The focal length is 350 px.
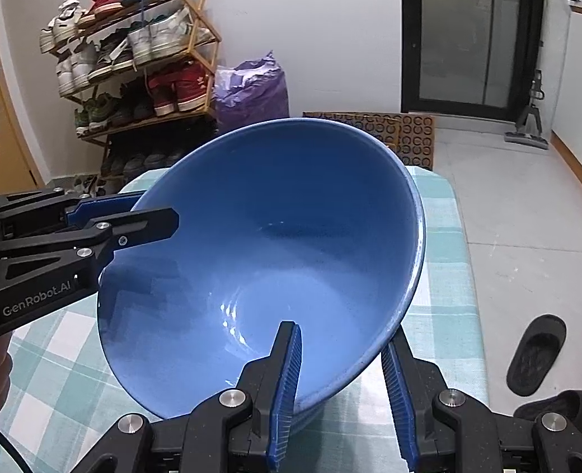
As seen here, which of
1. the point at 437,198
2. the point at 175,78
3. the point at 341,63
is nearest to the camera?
the point at 437,198

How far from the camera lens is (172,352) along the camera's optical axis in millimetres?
163

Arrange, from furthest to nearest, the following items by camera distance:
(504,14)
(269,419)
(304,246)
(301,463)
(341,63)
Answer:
(504,14) > (341,63) > (301,463) > (304,246) > (269,419)

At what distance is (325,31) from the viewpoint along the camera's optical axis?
1.039 meters

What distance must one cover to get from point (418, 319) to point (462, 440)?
1.094 ft

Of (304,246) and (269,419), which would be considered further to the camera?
(304,246)

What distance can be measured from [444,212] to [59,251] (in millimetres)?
512

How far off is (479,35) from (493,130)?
56.6 centimetres

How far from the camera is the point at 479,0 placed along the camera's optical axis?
48.91 inches

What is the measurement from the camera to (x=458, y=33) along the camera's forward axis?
1.404 meters

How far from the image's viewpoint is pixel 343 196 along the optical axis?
20.1 cm

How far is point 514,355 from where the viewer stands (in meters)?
0.714

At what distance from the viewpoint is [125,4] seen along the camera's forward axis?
83.1cm

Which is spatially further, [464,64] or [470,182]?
[464,64]

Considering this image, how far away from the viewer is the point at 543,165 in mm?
1378

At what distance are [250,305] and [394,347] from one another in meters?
0.130

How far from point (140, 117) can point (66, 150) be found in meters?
1.030

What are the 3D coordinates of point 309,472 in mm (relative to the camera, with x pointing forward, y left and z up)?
(259, -9, -213)

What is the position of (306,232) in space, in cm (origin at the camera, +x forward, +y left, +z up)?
(22.3, -1.0, 0.3)

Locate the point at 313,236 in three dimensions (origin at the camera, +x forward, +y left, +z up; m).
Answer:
(0.220, -0.015, 0.000)

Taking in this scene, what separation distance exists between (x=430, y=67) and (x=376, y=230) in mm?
1799

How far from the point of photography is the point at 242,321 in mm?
210
